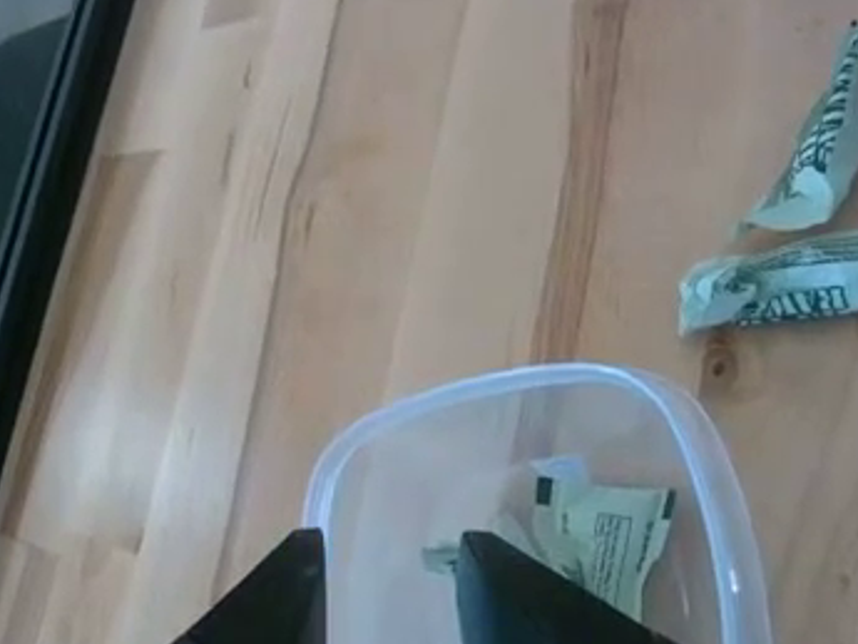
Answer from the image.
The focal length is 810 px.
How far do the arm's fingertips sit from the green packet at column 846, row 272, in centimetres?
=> About 12.8 centimetres.
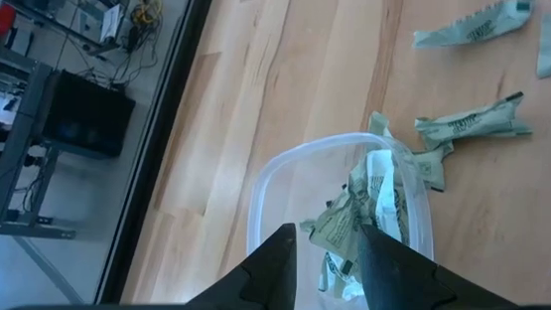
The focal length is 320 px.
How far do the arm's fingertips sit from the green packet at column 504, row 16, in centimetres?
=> About 15.0 centimetres.
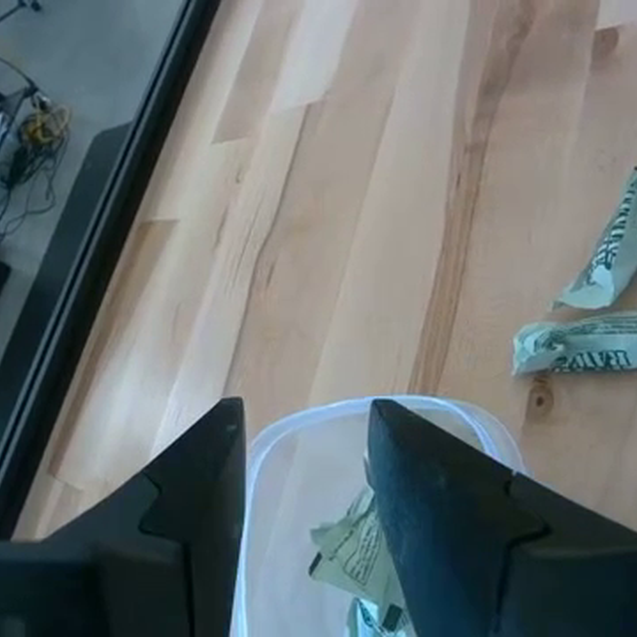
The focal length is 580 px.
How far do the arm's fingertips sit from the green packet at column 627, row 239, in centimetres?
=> About 13.4 centimetres.
